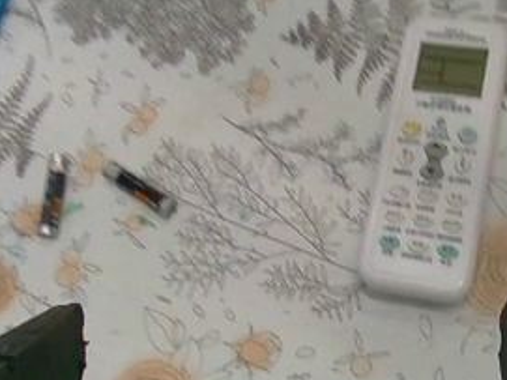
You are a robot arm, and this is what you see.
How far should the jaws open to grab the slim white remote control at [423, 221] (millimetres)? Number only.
47
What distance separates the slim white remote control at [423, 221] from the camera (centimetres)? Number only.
31.4
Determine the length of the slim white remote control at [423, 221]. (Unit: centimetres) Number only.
13.0
